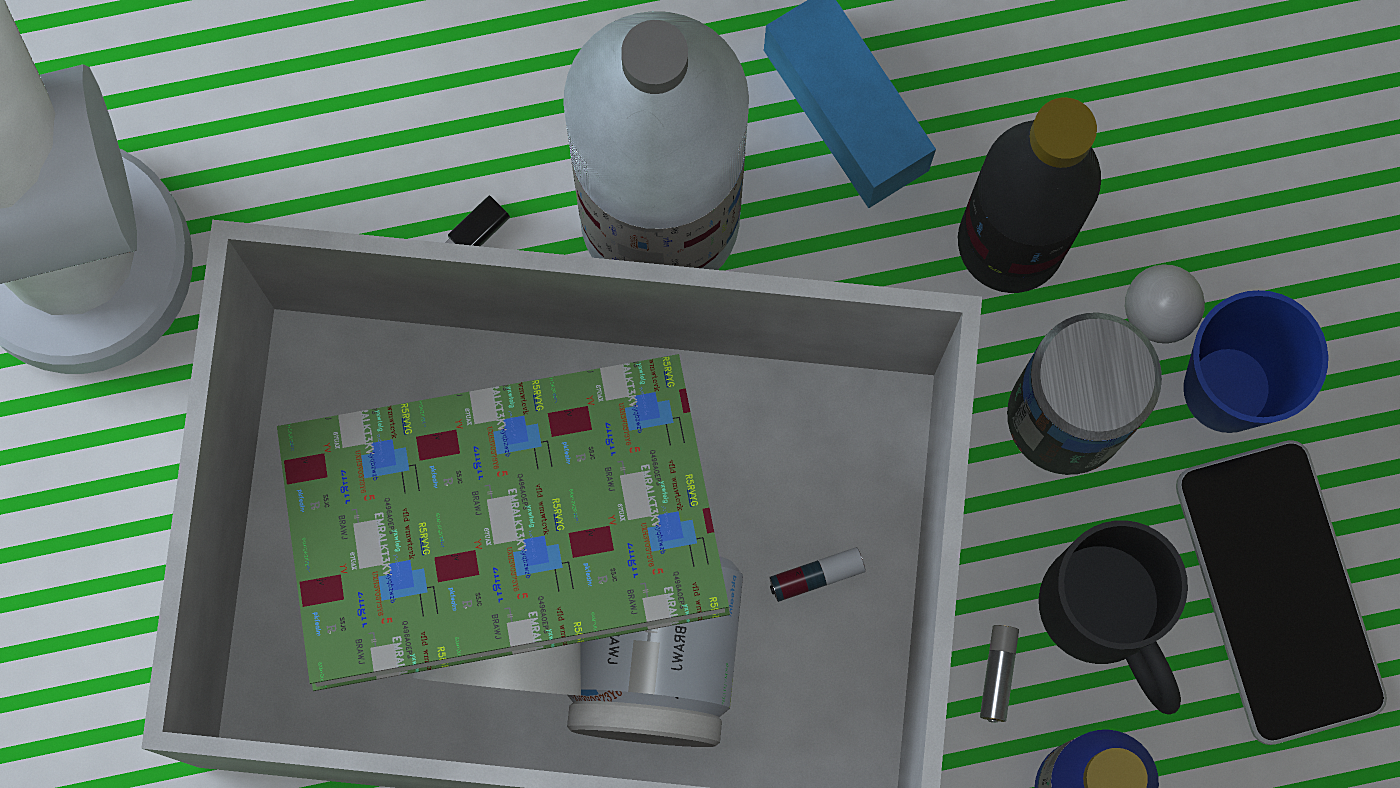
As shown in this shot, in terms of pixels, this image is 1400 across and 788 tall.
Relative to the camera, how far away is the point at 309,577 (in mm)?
1442

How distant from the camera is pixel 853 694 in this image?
1.580 metres

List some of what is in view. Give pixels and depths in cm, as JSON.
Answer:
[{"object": "block", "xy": [848, 99], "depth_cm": 159.3}, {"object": "can", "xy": [1084, 393], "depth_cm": 148.8}]

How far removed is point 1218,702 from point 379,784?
0.449 m

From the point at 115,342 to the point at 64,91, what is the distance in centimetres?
20.2

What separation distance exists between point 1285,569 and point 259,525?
1.814ft

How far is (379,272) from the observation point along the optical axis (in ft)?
4.897

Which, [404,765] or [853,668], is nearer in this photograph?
[404,765]

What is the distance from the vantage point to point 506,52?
5.397 ft

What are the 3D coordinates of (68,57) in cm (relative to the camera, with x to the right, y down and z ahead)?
(-35.1, -18.7, 164.3)

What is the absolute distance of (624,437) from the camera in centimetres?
146.8

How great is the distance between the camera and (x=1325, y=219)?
163.1cm

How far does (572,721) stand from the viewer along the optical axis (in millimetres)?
1518

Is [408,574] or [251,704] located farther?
[251,704]

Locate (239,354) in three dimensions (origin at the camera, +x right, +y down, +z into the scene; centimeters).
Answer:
(-23.7, -2.0, 151.8)

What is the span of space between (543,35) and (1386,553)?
21.36 inches

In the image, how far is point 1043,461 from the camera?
158.1cm
